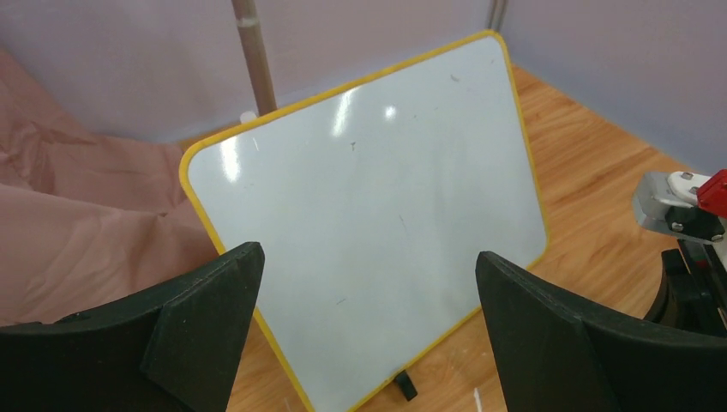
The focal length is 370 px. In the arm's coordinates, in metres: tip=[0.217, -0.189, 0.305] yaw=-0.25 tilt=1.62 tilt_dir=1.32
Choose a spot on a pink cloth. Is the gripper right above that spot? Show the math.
Pink cloth: at (102, 233)
Where the gripper would land: below the picture
Gap right in the picture ≈ -0.175 m
Gap up in the picture ≈ 0.060 m
Picture right, in the arm's axes = (cos(yaw), sin(yaw)) = (cos(-0.25), sin(-0.25)) = (0.969, -0.247)
Picture up, in the arm's axes = (-sin(yaw), cos(yaw)) = (0.247, 0.969)
Move = gap right × picture right + gap up × picture up = -0.175 × (0.969, -0.247) + 0.060 × (0.247, 0.969) = (-0.155, 0.101) m
Target = tip + move = (0.217, -0.189) + (-0.155, 0.101) = (0.062, -0.088) m
Distance to move = √((-0.155)² + 0.101²) = 0.185 m
Lined up (within 0.02 m)? 0.185 ≥ 0.02, so no
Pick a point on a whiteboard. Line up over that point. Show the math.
Whiteboard: at (375, 180)
Where the gripper would land: below the picture
Gap right in the picture ≈ 0.002 m
Gap up in the picture ≈ 0.158 m
Picture right, in the arm's axes = (cos(yaw), sin(yaw)) = (cos(-0.25), sin(-0.25)) = (0.969, -0.247)
Picture up, in the arm's axes = (-sin(yaw), cos(yaw)) = (0.247, 0.969)
Move = gap right × picture right + gap up × picture up = 0.002 × (0.969, -0.247) + 0.158 × (0.247, 0.969) = (0.041, 0.153) m
Target = tip + move = (0.217, -0.189) + (0.041, 0.153) = (0.258, -0.036) m
Distance to move = √(0.041² + 0.153²) = 0.158 m
Already lined up (within 0.02 m)? 0.158 ≥ 0.02, so no
